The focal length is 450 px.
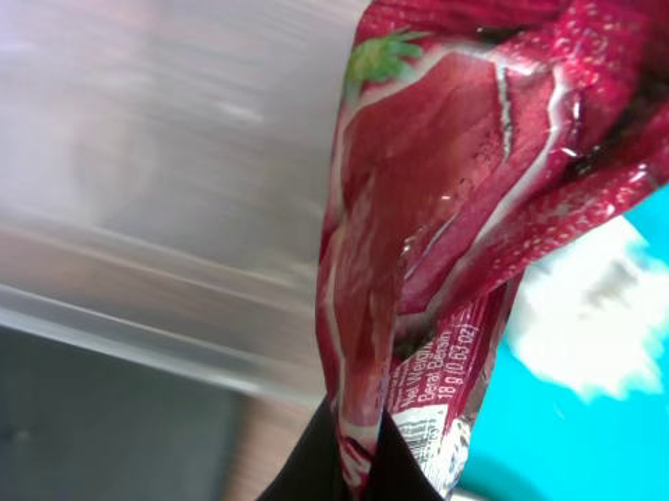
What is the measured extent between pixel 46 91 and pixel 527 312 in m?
0.276

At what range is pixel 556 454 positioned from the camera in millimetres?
255

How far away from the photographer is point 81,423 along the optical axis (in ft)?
0.886

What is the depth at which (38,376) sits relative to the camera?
0.267m

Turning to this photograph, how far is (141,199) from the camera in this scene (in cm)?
24.6

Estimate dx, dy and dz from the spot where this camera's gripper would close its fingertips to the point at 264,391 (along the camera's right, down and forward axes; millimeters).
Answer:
(-43, 47, 167)

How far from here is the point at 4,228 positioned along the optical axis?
254 mm

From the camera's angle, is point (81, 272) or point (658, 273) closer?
point (658, 273)

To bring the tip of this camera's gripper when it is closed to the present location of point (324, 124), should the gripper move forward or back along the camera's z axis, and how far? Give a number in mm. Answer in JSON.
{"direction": "forward", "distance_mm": 138}

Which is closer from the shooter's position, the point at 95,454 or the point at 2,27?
the point at 2,27

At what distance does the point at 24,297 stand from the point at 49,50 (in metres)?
0.134

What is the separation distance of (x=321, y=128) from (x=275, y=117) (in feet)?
0.080

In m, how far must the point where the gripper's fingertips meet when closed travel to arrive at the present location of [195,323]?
0.181

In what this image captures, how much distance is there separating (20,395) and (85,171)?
0.139m

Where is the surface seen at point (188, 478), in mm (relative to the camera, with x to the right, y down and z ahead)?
(-87, 136, 272)

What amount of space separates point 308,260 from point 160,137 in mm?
100

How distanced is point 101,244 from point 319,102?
0.465ft

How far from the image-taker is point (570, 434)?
0.828 ft

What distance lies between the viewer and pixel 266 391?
262mm

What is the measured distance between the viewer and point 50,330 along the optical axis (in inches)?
10.32

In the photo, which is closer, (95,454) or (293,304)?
(293,304)

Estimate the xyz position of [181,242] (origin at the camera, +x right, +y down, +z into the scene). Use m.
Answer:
(-0.082, -0.004, 0.249)

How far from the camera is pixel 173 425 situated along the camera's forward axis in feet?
0.874

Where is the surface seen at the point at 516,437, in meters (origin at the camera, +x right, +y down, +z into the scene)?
(0.105, 0.108, 0.255)

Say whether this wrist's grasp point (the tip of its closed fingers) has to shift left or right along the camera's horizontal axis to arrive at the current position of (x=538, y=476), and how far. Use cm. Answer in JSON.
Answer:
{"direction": "right", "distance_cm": 11.7}
